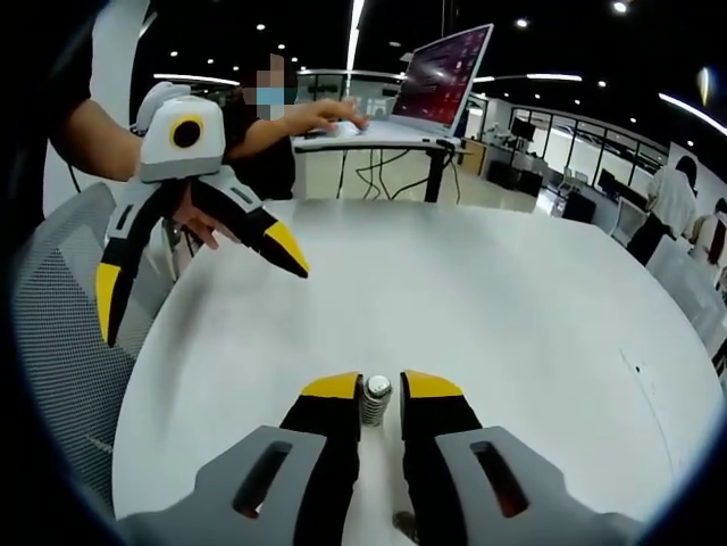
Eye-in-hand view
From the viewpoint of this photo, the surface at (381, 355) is 19.3 cm away.
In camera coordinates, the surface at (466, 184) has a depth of 374.1 cm.
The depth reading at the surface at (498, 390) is 16.5 cm.
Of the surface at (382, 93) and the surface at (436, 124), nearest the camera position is the surface at (436, 124).
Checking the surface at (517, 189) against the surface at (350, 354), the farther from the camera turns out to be the surface at (517, 189).
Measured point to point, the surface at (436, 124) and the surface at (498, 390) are 40.2 cm apart.
